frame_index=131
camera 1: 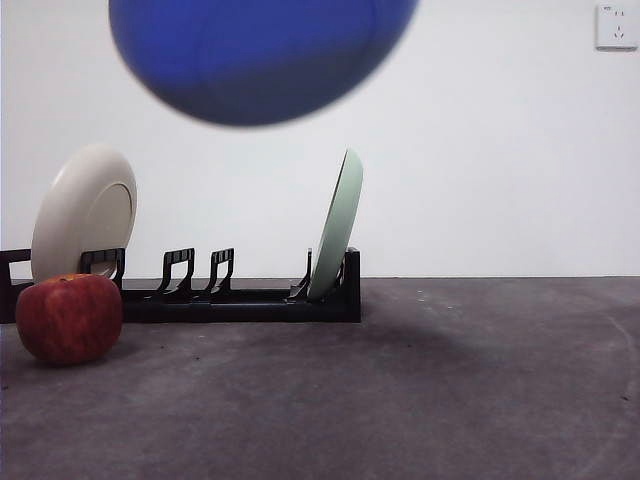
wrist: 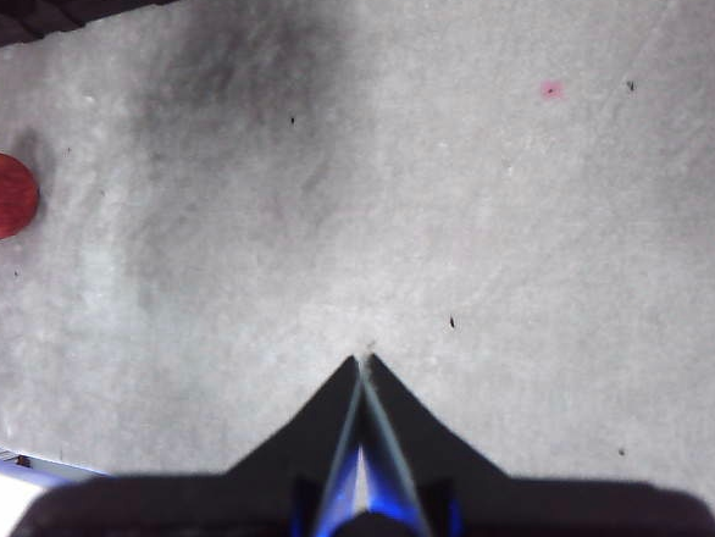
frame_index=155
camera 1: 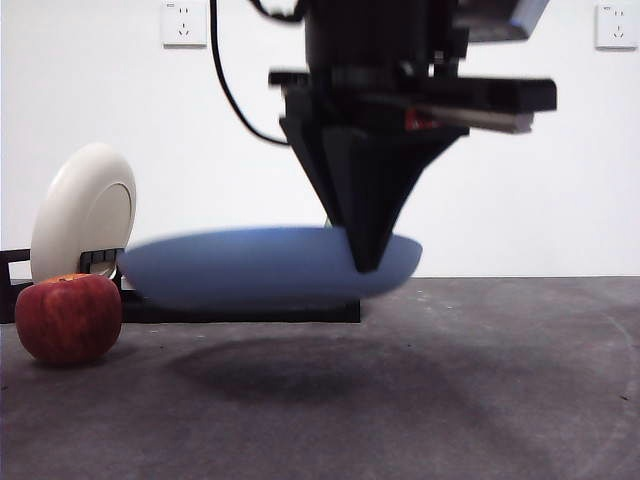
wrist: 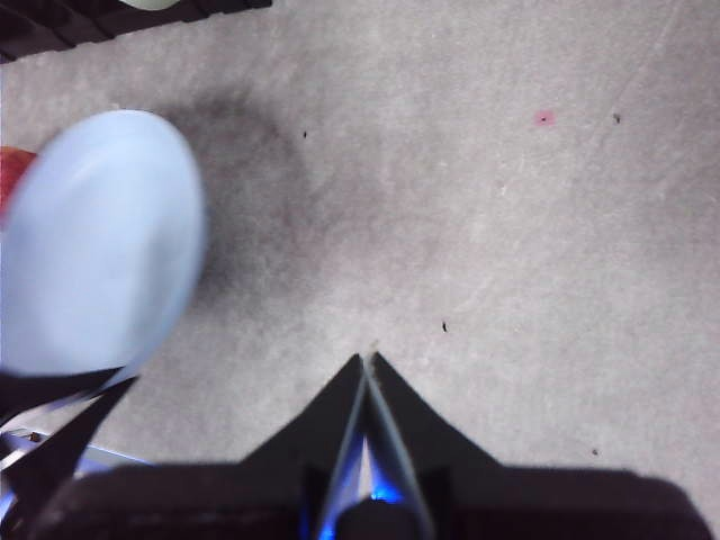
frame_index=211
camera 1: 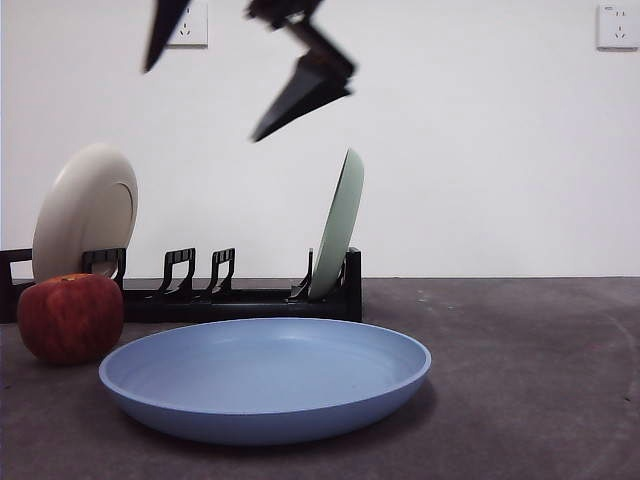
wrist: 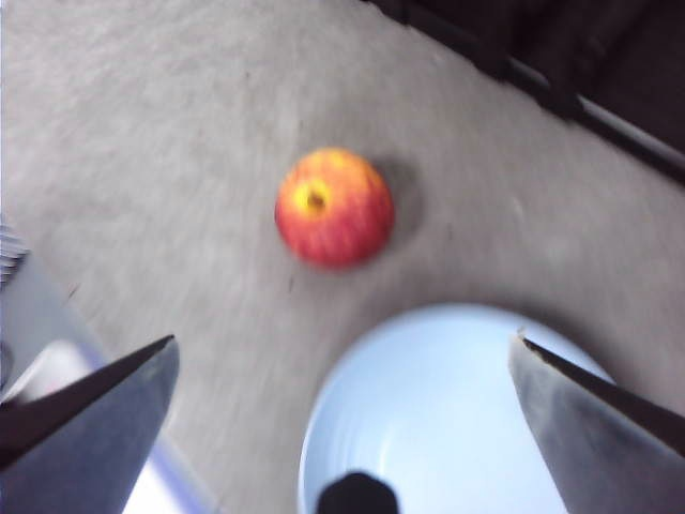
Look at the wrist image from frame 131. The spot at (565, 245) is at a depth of 28 centimetres.
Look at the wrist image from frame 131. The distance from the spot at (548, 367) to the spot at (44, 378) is 40 centimetres.
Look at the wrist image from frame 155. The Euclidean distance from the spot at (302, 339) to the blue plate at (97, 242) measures 15 centimetres.
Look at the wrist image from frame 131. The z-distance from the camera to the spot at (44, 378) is 46 centimetres.
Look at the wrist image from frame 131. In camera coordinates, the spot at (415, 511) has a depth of 7 centimetres.
